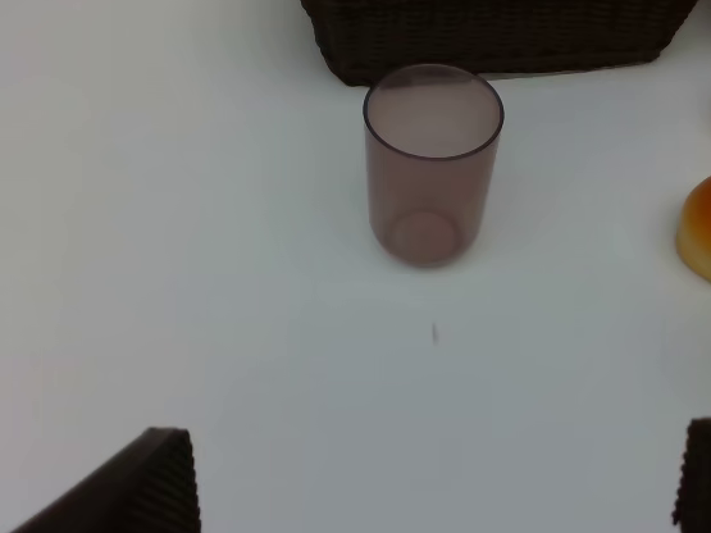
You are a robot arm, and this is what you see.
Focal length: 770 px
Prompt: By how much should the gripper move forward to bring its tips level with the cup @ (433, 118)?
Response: about 29cm

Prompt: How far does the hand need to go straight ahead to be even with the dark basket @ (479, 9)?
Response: about 39cm

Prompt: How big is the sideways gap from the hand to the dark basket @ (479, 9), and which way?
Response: 4cm right

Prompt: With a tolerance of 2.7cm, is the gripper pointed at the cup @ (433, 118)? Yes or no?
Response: yes

